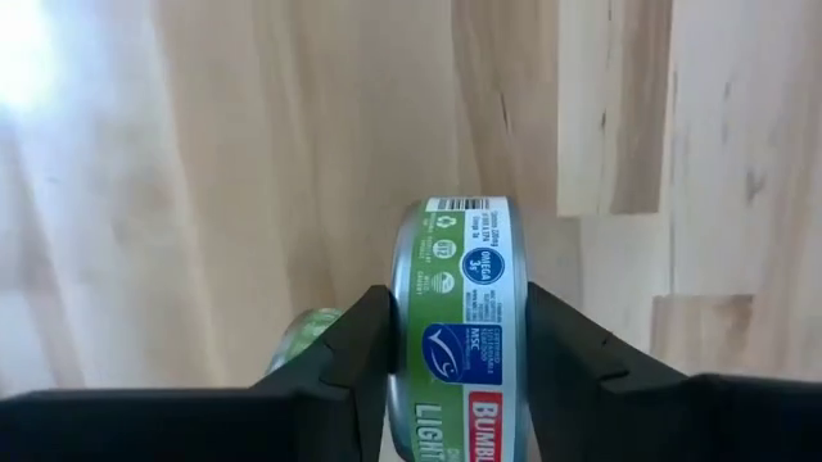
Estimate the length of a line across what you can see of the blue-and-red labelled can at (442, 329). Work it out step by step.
Physical size ≈ 2.8 cm
Edges: (398, 329), (524, 329)
Size in pixels = 524 - 398 = 126 px
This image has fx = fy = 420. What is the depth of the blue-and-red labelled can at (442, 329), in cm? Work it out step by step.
Distance = focal length × physical size / size in pixels = 420 × 2.8 / 126 = 9.3 cm
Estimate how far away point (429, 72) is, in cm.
18.1
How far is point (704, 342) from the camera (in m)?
0.195
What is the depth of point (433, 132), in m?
0.187
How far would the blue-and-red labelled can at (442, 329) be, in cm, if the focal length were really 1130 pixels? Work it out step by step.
Distance = focal length × physical size / size in pixels = 1130 × 2.8 / 126 = 25.1 cm
